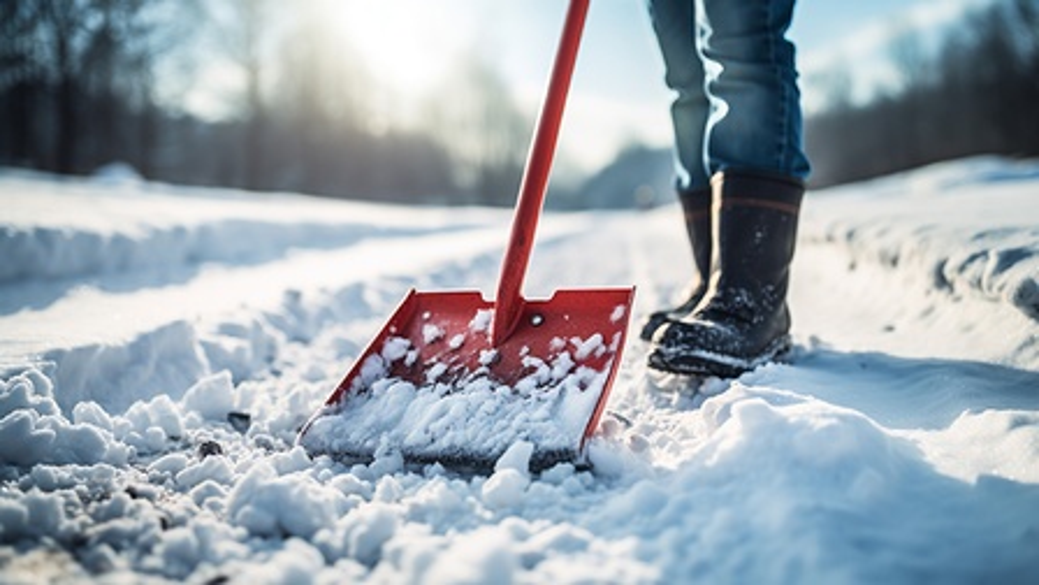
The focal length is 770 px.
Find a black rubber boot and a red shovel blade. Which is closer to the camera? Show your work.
Black rubber boot: pixel (740, 282), depth ≈ 117.7 cm
Red shovel blade: pixel (478, 381), depth ≈ 101.2 cm
Depths: 101.2 < 117.7
Answer: red shovel blade
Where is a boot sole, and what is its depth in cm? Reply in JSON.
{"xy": [717, 360], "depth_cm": 110.1}
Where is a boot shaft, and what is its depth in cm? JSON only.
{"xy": [752, 240], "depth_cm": 117.9}
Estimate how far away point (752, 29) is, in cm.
116.2
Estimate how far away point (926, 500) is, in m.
0.725
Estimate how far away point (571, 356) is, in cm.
100.8
